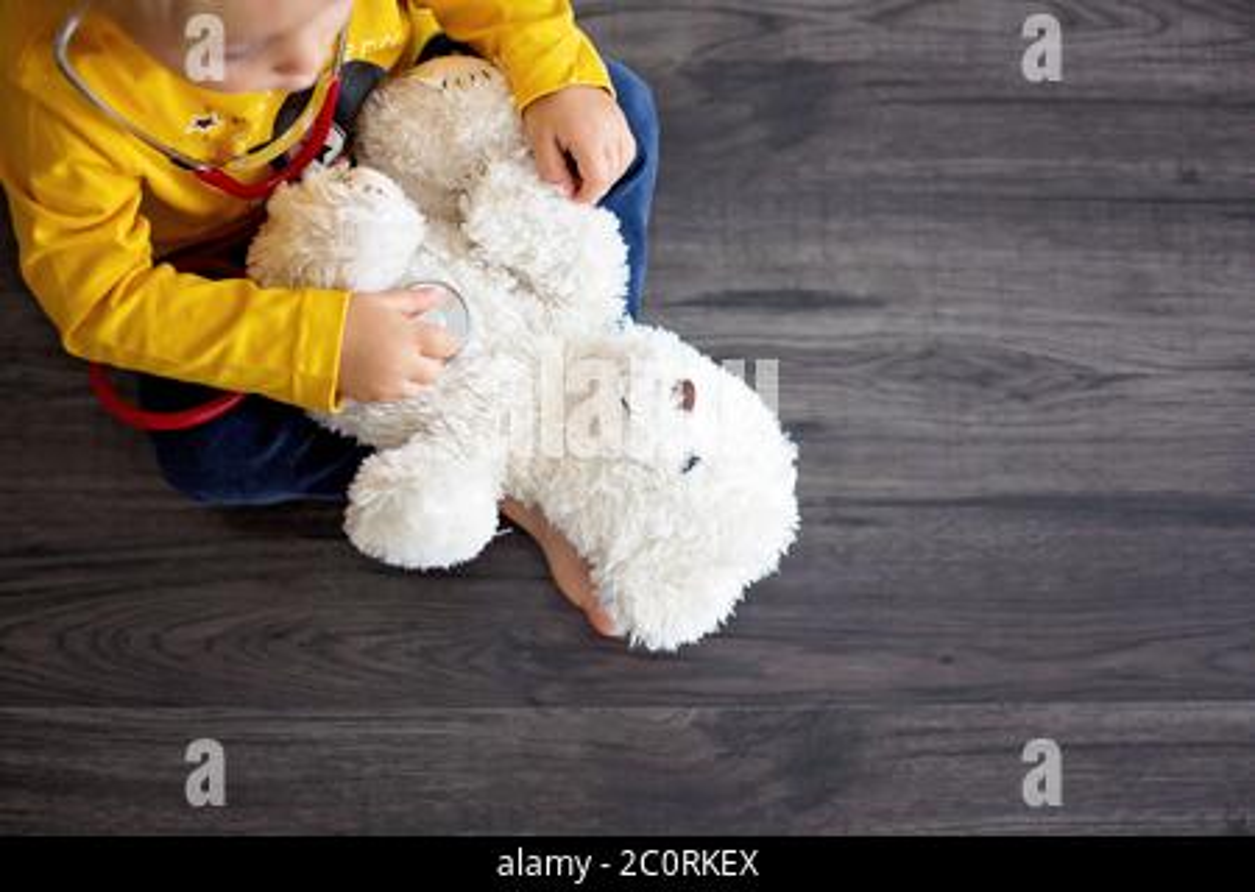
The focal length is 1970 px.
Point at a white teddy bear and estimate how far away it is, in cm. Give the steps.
Location: (534, 369)
Edge pixels: (361, 118), (729, 614)
Size in pixels = sqrt((729 - 361)^2 + (614 - 118)^2) = 618 px
True size: about 34.3 cm
Distance = focal length * true size / size in pixels = 1970 * 34.3 / 618 = 109.3 cm
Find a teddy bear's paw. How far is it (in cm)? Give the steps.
Location: (336, 232)
Edge pixels: (249, 252), (422, 216)
Size in pixels = sqrt((422 - 249)^2 + (252 - 216)^2) = 177 px
True size: about 9.8 cm
Distance = focal length * true size / size in pixels = 1970 * 9.8 / 177 = 109.1 cm
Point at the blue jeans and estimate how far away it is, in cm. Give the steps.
Location: (319, 452)
Edge pixels: (179, 491), (653, 168)
Size in pixels = sqrt((653 - 179)^2 + (491 - 168)^2) = 574 px
True size: about 35.2 cm
Distance = focal length * true size / size in pixels = 1970 * 35.2 / 574 = 120.8 cm
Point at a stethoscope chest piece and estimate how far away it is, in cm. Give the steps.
Location: (450, 313)
Edge pixels: (430, 282), (464, 349)
Size in pixels = sqrt((464 - 430)^2 + (349 - 282)^2) = 75 px
True size: about 4.2 cm
Distance = focal length * true size / size in pixels = 1970 * 4.2 / 75 = 110.3 cm
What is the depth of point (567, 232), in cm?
112.7
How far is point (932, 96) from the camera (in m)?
1.356
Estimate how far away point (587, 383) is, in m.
1.084
